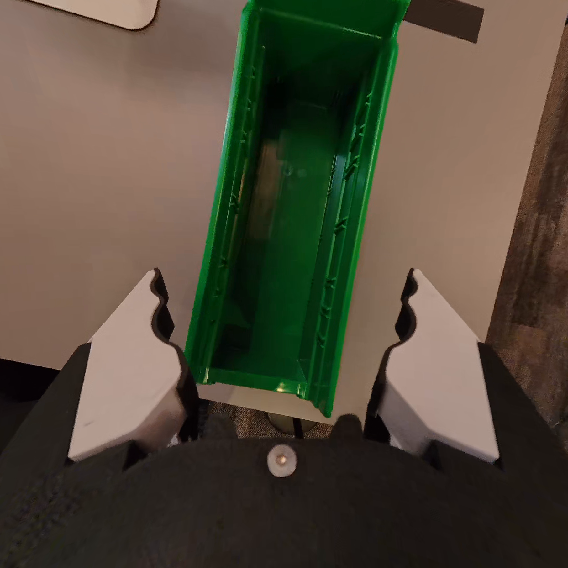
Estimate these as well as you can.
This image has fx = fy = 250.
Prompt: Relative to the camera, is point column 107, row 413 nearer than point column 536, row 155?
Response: Yes.

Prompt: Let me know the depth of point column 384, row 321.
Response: 355 mm.

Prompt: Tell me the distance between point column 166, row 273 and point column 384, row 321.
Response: 306 mm.

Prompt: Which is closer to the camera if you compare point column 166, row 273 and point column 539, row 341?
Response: Point column 166, row 273.

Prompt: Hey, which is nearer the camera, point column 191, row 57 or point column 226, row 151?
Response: Point column 226, row 151.

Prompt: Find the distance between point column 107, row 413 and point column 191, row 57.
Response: 434 mm.

